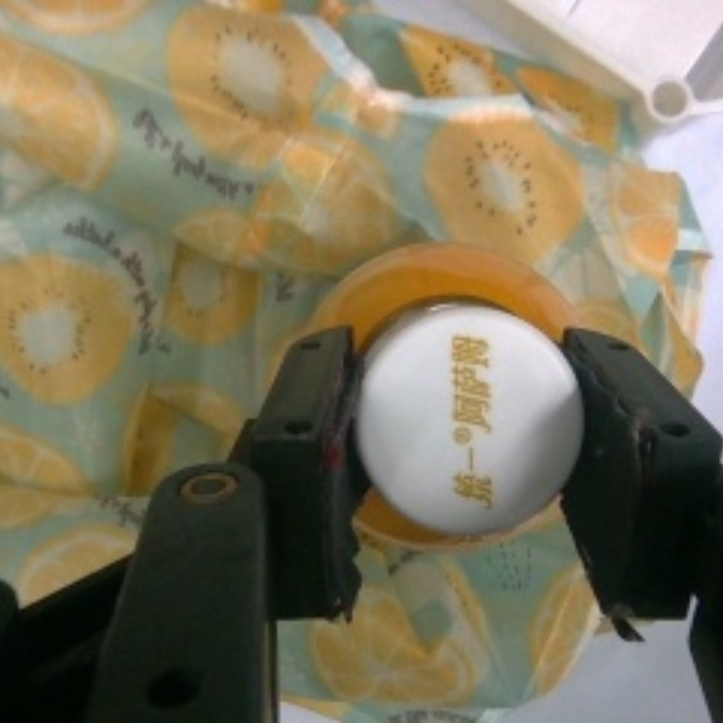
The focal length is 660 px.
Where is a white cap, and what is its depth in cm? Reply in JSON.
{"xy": [471, 408], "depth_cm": 9.3}
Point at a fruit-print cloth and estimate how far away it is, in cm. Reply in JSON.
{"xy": [112, 173], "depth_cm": 17.7}
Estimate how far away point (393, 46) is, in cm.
18.9
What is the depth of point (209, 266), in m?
0.236
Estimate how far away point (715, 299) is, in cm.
26.7
